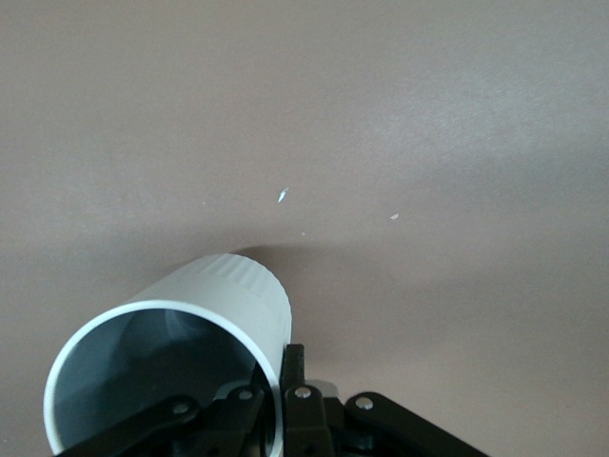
Query: What is the depth value of the point at x=520, y=41? I need it in millimeters. Format: JSON
Result: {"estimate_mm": 215}
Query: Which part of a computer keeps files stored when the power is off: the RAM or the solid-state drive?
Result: The solid-state drive
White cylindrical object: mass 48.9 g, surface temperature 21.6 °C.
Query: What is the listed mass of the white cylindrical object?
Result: 48.9 g
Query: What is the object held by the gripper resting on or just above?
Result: A plain greyish-beige surface
Query: I'd like the distance from the camera to the point at x=590, y=30. I need it in millimeters. Format: JSON
Result: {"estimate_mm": 214}
Query: distance camera the cup at x=181, y=352
I need it in millimeters. Format: JSON
Result: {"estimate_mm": 190}
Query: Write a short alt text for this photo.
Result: A black gripper holds a white cylindrical object by its rim over a plain beige-grey surface.
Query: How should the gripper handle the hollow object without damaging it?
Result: Pinch the wall at the rim gently, using only enough force to stop it slipping.
